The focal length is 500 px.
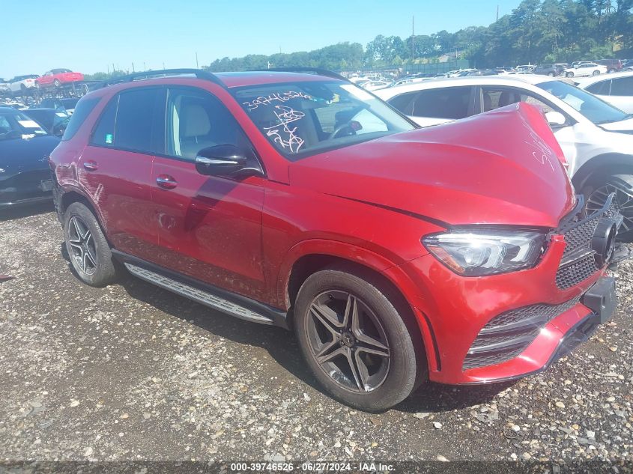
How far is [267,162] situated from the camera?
2.97m

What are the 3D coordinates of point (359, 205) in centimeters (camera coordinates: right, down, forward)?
(22, -16, 253)

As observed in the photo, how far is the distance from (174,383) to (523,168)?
2477 mm

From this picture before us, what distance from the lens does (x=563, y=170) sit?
9.72ft

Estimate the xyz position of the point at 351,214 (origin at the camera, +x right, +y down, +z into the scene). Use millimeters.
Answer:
(179, -114, 2525)

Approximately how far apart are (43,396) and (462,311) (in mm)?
2649

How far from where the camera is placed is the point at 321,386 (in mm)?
3004

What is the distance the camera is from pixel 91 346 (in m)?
3.76

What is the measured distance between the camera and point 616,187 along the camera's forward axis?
5.07 m

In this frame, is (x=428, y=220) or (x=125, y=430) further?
(x=125, y=430)

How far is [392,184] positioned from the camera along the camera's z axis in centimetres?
250

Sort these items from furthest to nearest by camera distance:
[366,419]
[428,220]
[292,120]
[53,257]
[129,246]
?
[53,257] → [129,246] → [292,120] → [366,419] → [428,220]

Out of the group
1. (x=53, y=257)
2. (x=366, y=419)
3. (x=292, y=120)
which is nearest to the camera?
(x=366, y=419)

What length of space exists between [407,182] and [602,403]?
1688mm

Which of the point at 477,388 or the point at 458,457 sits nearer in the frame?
the point at 458,457

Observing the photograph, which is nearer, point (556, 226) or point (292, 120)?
point (556, 226)

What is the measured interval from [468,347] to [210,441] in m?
1.45

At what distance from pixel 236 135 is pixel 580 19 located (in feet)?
284

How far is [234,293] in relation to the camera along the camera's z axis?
10.9 ft

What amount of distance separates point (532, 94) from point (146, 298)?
16.3ft

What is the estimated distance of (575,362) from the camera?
125 inches

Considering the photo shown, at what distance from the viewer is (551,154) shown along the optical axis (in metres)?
3.00

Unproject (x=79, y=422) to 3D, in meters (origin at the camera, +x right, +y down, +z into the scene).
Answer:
(-1.37, 1.08, 2.88)
